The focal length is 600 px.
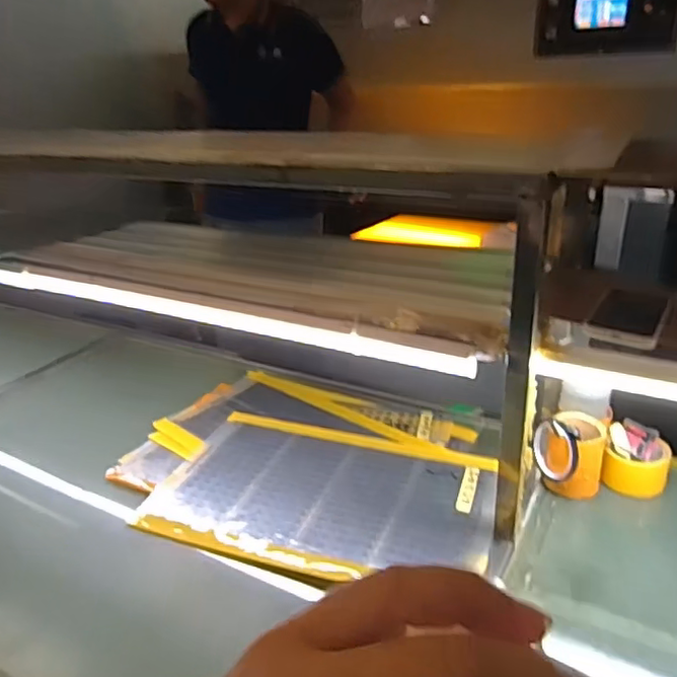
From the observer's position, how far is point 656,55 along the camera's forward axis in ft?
6.237

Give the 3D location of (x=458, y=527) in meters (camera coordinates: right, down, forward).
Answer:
(0.173, 0.272, 0.861)

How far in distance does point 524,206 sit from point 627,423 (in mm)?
494

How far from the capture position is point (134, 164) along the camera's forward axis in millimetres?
851

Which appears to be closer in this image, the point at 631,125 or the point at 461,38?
the point at 631,125

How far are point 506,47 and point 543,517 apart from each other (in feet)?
6.289

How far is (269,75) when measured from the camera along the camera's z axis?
1.777 m

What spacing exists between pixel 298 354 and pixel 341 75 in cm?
93.0

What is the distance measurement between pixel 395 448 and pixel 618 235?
1.018m

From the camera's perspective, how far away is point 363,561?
2.575 feet

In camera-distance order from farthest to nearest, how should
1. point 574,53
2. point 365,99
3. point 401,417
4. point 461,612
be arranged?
point 574,53 > point 365,99 > point 401,417 > point 461,612

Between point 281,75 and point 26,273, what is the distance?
40.40 inches

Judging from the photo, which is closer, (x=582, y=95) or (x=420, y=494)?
(x=420, y=494)

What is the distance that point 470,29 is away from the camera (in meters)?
2.307

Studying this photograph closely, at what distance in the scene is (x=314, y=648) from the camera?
13.8 centimetres

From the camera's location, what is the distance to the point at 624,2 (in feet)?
6.133

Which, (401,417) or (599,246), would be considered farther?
(599,246)

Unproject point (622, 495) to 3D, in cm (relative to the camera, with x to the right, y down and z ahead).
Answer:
(44.4, 24.5, 93.5)

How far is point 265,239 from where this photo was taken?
3.739 feet

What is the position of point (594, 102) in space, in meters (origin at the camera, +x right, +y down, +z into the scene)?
(0.897, -0.826, 2.098)

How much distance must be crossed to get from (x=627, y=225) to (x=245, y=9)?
1.195 m

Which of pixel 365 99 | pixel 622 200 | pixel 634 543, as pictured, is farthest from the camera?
pixel 365 99

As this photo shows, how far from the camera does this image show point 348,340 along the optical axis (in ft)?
2.686
